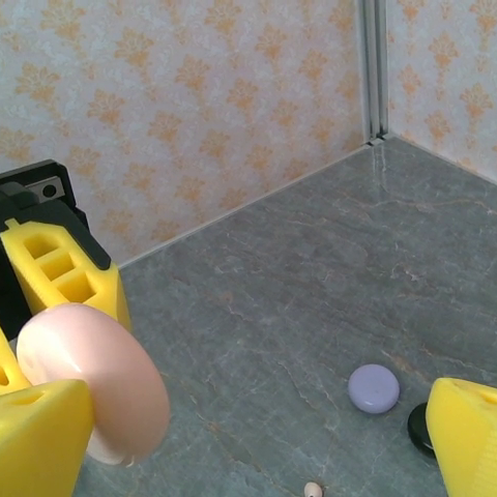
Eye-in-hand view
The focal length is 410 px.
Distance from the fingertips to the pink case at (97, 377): 0.039 m.
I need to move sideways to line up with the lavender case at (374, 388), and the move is 0.114 m to the right.
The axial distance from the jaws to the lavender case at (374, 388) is 0.226 m.
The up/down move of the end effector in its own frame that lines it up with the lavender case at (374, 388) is 0.228 m down.
